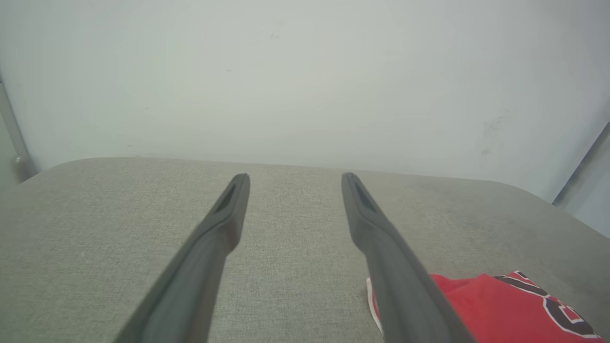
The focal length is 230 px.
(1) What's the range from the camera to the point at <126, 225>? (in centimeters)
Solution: 27.7 cm.
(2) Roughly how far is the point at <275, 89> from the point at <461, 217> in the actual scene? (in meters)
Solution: 0.501 m.
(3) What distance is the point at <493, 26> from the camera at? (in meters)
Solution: 0.617 m.
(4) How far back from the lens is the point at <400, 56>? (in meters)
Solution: 0.620 m.
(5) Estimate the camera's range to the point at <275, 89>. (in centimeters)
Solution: 61.5 cm.
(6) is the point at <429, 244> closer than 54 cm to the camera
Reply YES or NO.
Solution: YES.
